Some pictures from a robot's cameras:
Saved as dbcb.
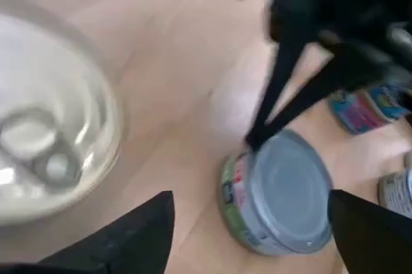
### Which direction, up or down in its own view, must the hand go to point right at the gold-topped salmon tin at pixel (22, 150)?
up

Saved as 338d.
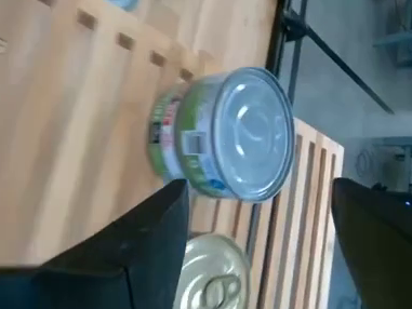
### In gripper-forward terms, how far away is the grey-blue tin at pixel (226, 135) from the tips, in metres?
0.096

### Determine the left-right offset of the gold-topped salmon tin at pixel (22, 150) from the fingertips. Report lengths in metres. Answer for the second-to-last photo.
0.080 to the left

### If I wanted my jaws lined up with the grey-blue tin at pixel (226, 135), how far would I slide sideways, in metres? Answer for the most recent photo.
0.009 to the left

